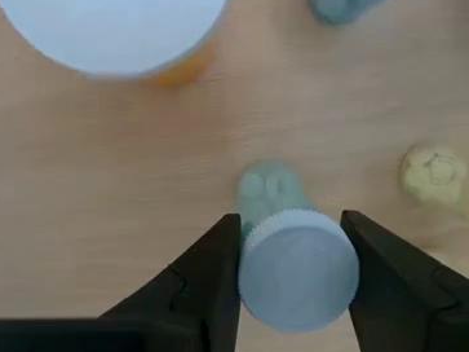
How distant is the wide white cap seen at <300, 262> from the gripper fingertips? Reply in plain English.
Around 1.1 inches, I'd say.
